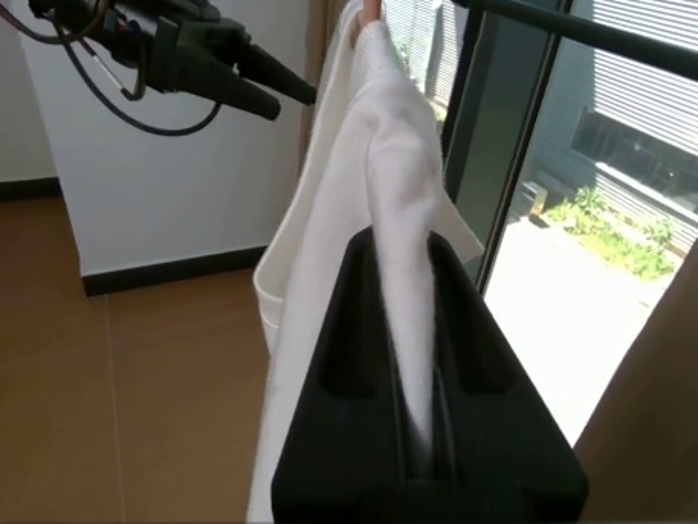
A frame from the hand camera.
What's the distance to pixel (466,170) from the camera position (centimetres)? 75.8 centimetres
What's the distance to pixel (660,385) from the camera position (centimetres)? 50.5 centimetres
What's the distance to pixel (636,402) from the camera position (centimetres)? 53.1 centimetres
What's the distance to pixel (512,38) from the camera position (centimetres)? 67.6 centimetres
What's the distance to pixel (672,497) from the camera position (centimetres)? 51.2 centimetres
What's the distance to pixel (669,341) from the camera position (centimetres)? 49.0 centimetres
